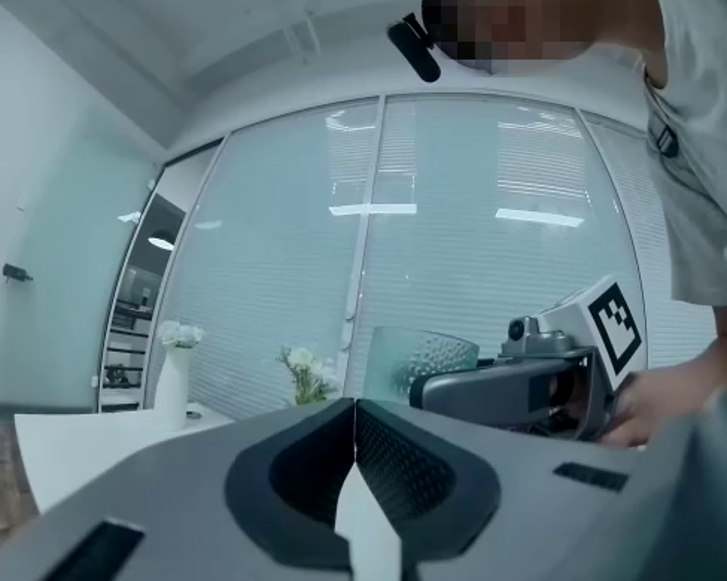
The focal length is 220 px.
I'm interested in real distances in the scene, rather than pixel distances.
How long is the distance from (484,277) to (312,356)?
0.574m

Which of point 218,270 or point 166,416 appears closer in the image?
point 166,416

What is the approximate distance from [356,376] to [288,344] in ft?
0.878

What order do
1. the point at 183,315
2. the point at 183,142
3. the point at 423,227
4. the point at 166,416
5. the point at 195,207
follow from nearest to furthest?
the point at 166,416
the point at 423,227
the point at 183,315
the point at 195,207
the point at 183,142

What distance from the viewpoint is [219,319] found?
84.9cm

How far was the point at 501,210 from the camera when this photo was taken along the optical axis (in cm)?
72.4

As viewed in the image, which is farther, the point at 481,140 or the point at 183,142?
the point at 183,142

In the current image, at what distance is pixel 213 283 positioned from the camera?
2.986 feet

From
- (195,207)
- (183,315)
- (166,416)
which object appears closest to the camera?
(166,416)

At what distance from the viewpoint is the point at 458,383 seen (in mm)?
100

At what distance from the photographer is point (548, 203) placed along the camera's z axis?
0.691m

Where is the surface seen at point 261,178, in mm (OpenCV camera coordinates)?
(-525, -590, 1034)

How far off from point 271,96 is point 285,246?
4.563 feet

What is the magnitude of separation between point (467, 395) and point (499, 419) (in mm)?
25

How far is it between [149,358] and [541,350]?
59.90 inches

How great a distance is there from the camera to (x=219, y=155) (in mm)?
1226

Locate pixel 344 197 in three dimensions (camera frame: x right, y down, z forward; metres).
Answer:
(-0.074, -0.381, 0.875)

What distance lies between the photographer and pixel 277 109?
120.0 centimetres

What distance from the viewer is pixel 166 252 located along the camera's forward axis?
1775mm

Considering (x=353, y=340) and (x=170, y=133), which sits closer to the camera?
(x=353, y=340)

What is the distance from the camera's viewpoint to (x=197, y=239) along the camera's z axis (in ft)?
3.372

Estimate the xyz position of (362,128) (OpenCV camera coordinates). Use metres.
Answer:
(0.003, -0.805, 0.979)

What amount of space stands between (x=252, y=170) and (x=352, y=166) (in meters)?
0.594
